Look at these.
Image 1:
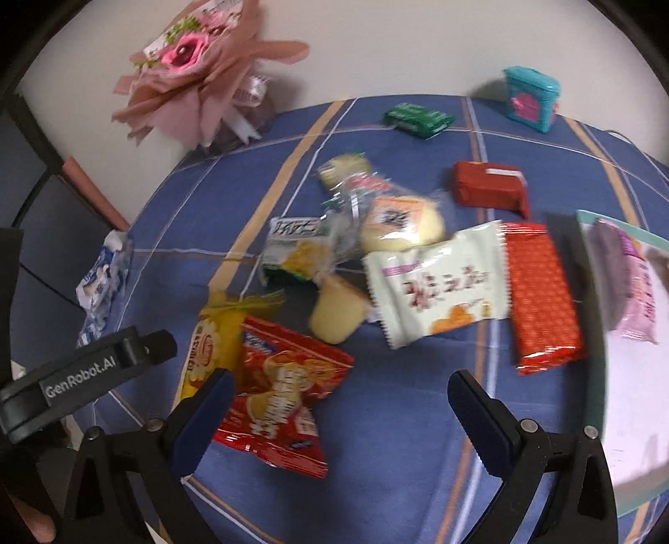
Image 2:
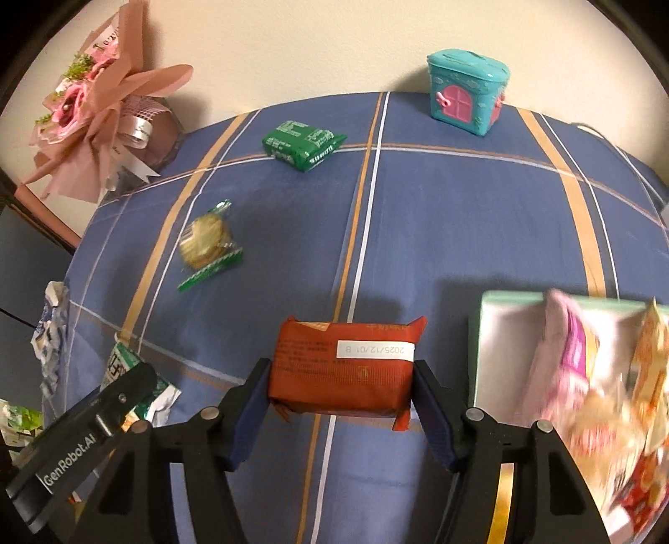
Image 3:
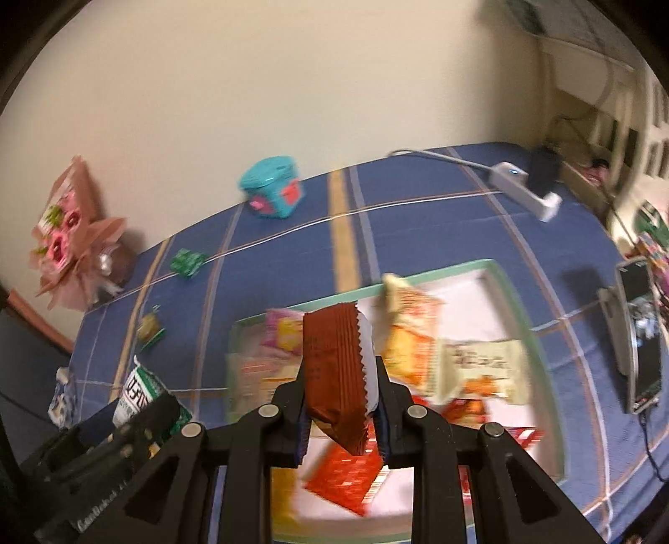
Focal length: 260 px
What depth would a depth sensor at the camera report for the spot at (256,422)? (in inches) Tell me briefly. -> 2.7 inches from the camera.
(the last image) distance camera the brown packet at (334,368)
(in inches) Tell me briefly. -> It's 3.3 inches away.
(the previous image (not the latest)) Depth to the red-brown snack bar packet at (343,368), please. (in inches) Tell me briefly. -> Depth: 4.2 inches.
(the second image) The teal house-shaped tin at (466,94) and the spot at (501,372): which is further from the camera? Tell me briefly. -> The more distant is the teal house-shaped tin at (466,94).
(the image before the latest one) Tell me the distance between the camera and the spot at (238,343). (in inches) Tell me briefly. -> 7.0 inches, roughly.
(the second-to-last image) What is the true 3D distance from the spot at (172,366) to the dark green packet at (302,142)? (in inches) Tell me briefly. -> Best guess: 9.3 inches.
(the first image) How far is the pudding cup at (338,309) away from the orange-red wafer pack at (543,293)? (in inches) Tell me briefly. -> I get 5.7 inches.
